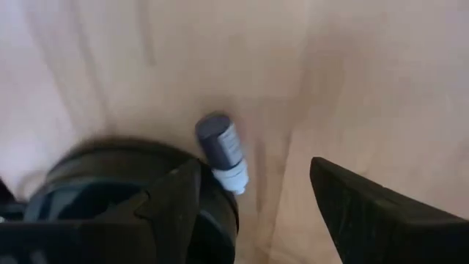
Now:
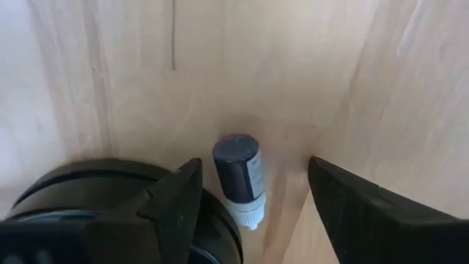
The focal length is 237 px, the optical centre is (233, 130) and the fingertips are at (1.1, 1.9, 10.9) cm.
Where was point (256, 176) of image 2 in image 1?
[231, 146]
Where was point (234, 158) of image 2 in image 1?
[209, 134]
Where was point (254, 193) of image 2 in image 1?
[232, 162]
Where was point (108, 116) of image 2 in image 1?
[108, 107]
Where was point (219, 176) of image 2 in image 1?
[203, 148]
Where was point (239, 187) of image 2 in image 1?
[218, 157]
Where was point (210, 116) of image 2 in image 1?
[190, 98]
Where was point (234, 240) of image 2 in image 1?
[228, 202]
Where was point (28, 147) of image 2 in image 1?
[49, 136]
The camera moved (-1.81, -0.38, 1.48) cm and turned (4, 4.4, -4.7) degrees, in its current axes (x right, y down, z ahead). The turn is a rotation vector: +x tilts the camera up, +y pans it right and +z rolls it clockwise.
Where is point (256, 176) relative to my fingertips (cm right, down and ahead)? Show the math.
Same point in image 1: (231, 146)
Lens distortion: small
Corrected for the turn = (231, 146) rotated by (-4, -4.4, 4.7) degrees = (211, 162)
Parallax in x = 211 − 256 = -45 px
Pixels from centre = 211 − 233 = -22 px
Depth = (focal length × move right − pixels from centre × move ahead) ÷ parallax = (237 × (-1.81) − (-22) × 1.48) ÷ (-45) = (-428.97 − (-32.56)) ÷ (-45) = -396.41 ÷ (-45) = 8.8 cm
Right of the camera = (x − centre x) × depth ÷ focal length = (256 − 233) × 8.8 ÷ 237 = 0.9 cm
Down from the camera = (y − centre y) × depth ÷ focal length = (176 − 130) × 8.8 ÷ 237 = 1.7 cm
Offset = (right, down, depth) − fingertips = (0.9, 1.7, 8.8) − (1.1, 1.9, 10.9) = (-0.2, -0.2, -2.1) cm
Between the fingers? yes
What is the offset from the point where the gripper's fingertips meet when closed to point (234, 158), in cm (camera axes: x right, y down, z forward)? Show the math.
Same point in image 1: (209, 134)
Lens distortion: small
Corrected for the turn = (209, 134) rotated by (-4, -4.4, 4.7) degrees = (189, 148)
Parallax in x = 189 − 234 = -45 px
Pixels from centre = 189 − 233 = -44 px
Depth = (focal length × move right − pixels from centre × move ahead) ÷ parallax = (237 × (-1.81) − (-44) × 1.48) ÷ (-45) = (-428.97 − (-65.12)) ÷ (-45) = -363.85 ÷ (-45) = 8.1 cm
Right of the camera = (x − centre x) × depth ÷ focal length = (234 − 233) × 8.1 ÷ 237 = 0.0 cm
Down from the camera = (y − centre y) × depth ÷ focal length = (158 − 130) × 8.1 ÷ 237 = 1.0 cm
Offset = (right, down, depth) − fingertips = (0.0, 1.0, 8.1) − (1.1, 1.9, 10.9) = (-1.1, -0.9, -2.8) cm
Between the fingers? no
